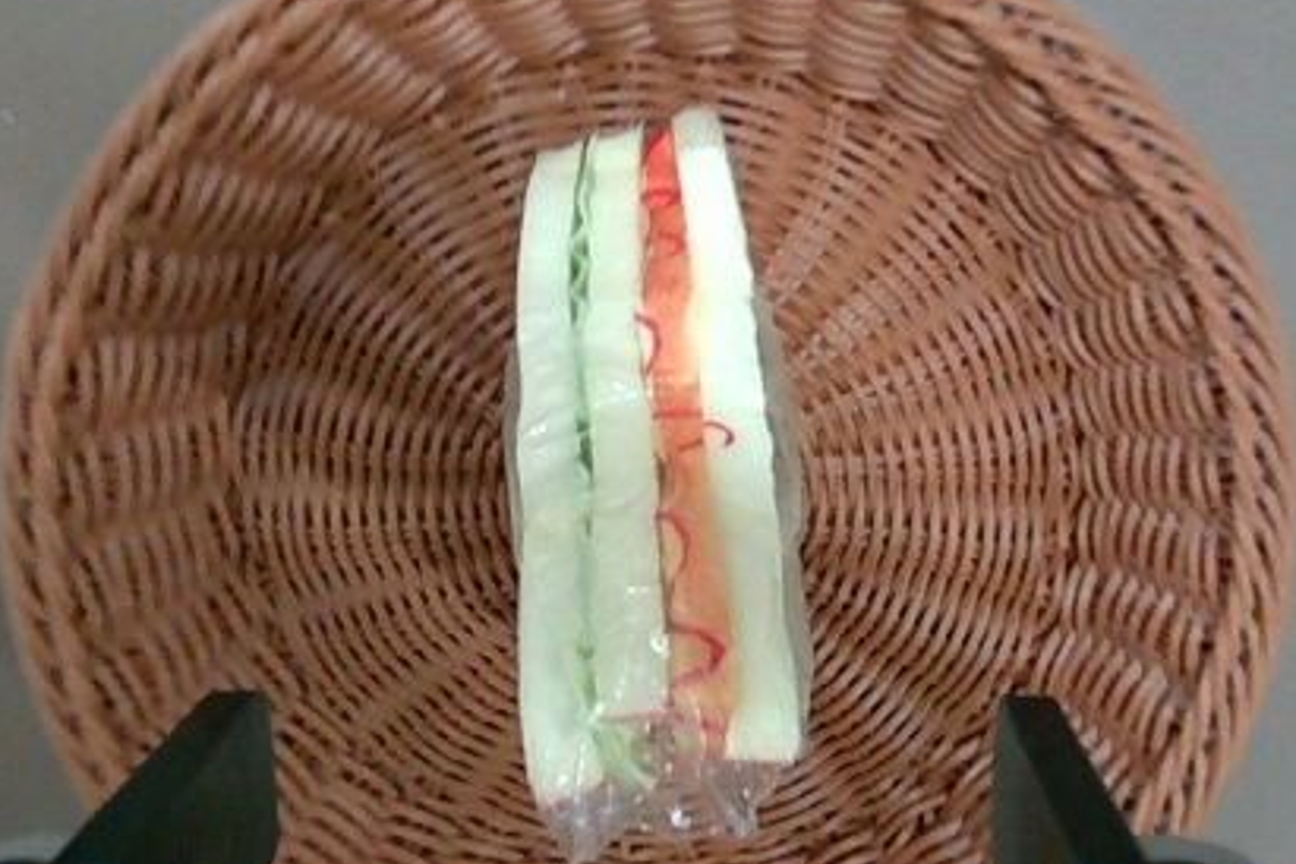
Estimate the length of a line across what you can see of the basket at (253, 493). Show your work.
Real size ≈ 29.0 cm
Opposite edges: (1, 458), (1294, 458)
Size in the image = 1294 − 1 = 1293 px
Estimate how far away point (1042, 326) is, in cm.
31.6
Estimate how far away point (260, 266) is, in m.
0.302
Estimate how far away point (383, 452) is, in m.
0.313
